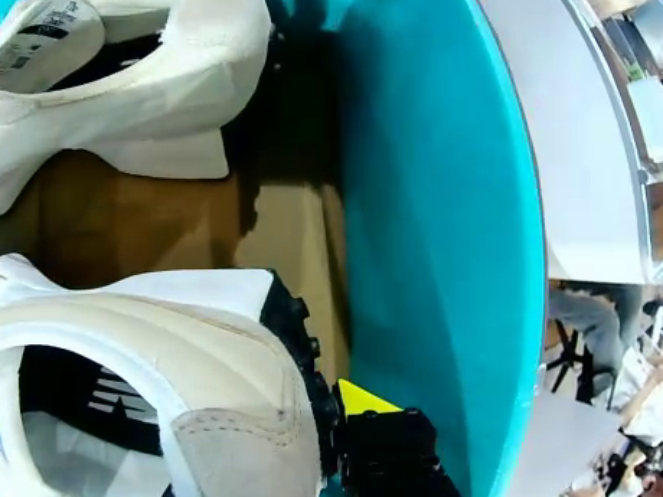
How far into the scene is the spot at pixel (335, 350), counting from the camera, in centimeters? Format: JSON

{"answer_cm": 19.0}

How far into the scene is the spot at pixel (453, 75), counting from the camera, in centimeters? Format: JSON

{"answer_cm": 8.7}

How far into the scene is the spot at pixel (443, 238), counting from the camera, in centimeters? Format: JSON

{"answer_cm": 10.4}

How far into the scene is the spot at pixel (499, 177), counting from the camera, in centimeters? Format: JSON

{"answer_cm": 7.6}

How far into the scene is the spot at pixel (451, 412), counting from the camera, in centimeters? Format: JSON

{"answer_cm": 9.5}

How far into the scene is the spot at pixel (378, 182), counting from the camera, in centimeters? Format: JSON

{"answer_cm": 14.9}

